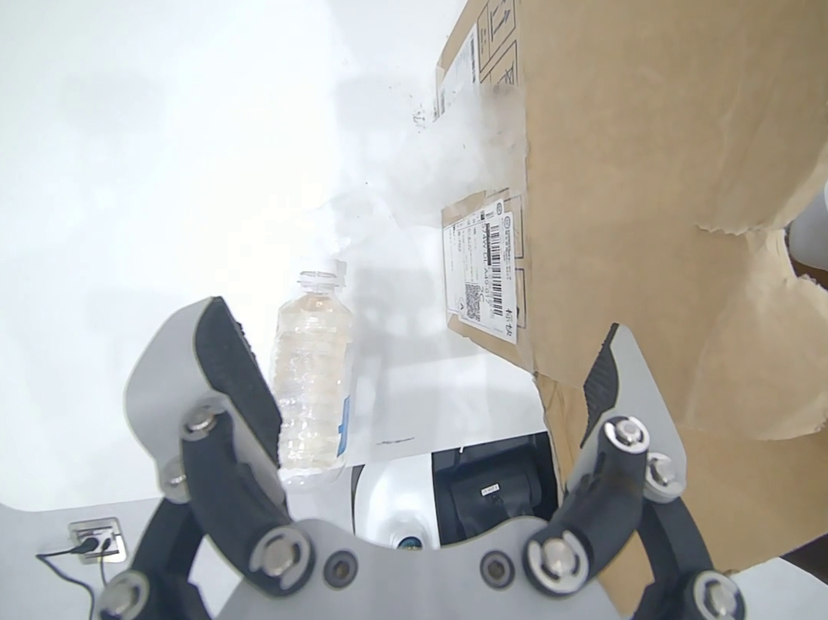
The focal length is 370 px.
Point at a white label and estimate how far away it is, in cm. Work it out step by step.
Position in the image: (480, 271)
Endpoints: (477, 210), (482, 329)
Apparent span = √((482 - 477)² + (329 - 210)²) = 119 px
True span ≈ 8.1 cm
Distance = focal length × true span / apparent span = 370 × 8.1 / 119 = 25.2 cm
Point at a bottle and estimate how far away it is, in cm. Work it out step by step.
Position in the image: (312, 358)
Endpoints: (272, 371), (350, 375)
Apparent span = √((350 - 272)² + (375 - 371)²) = 78 px
True span ≈ 7.1 cm
Distance = focal length × true span / apparent span = 370 × 7.1 / 78 = 33.7 cm
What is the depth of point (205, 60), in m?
0.333
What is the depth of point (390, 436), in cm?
39.2
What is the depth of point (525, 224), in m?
0.187
